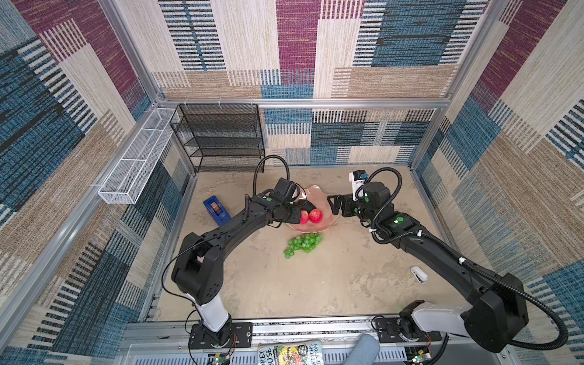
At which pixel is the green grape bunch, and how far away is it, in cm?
(306, 242), 90.0 cm
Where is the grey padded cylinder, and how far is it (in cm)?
(366, 349), 69.6 cm
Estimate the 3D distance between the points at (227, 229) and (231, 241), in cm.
2.8
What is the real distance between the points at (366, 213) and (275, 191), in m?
0.276
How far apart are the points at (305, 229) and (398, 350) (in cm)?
50.2
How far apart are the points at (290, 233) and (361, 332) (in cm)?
42.4
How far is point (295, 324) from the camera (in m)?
0.781
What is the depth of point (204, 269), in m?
0.458
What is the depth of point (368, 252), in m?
0.937
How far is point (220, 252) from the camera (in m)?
0.463
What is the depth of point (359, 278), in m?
0.868
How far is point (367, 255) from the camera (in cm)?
92.8
